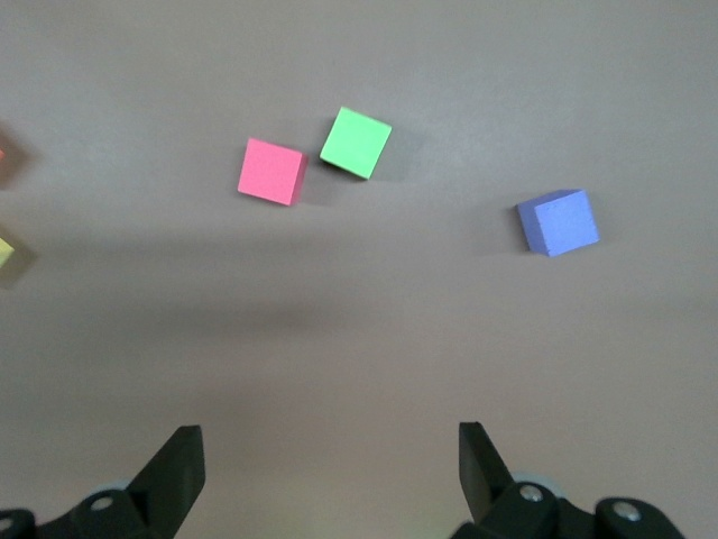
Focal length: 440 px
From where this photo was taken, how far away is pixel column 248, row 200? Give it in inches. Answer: 21.3 in
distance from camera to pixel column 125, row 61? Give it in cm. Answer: 50.7 cm
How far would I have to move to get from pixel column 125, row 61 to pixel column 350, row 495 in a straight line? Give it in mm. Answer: 638 mm
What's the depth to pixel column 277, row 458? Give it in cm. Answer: 60.9 cm
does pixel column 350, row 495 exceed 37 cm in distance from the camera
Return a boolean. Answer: True
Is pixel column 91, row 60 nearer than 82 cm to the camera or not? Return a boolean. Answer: True
